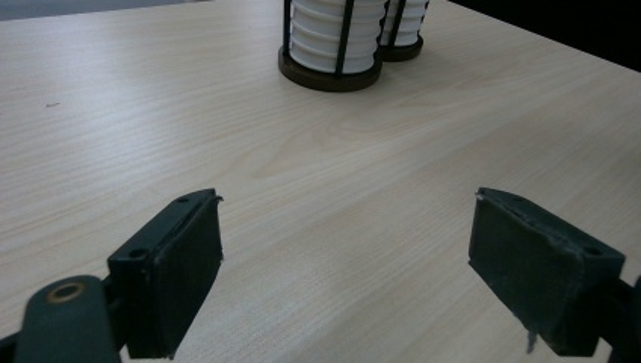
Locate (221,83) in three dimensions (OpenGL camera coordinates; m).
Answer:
(-0.091, 0.090, -0.301)

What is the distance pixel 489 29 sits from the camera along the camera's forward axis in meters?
0.487

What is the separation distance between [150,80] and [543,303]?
32.3 cm

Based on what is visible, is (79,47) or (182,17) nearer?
(79,47)

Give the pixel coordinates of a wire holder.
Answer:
(328,74)

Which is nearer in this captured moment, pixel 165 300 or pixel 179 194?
pixel 165 300

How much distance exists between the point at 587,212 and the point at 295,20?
267 mm

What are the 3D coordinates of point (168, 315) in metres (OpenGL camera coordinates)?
(-0.032, -0.028, -0.069)

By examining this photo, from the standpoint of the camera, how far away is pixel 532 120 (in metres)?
0.304

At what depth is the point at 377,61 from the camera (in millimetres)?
328

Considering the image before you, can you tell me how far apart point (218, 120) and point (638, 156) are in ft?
1.147

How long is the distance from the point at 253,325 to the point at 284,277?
0.028 metres

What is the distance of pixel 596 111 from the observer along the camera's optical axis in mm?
329

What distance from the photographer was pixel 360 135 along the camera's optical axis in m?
0.261

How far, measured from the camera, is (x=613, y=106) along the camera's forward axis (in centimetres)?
34.0

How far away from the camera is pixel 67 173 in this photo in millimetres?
203

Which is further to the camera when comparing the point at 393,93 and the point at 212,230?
the point at 393,93

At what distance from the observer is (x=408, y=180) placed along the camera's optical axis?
0.743 feet
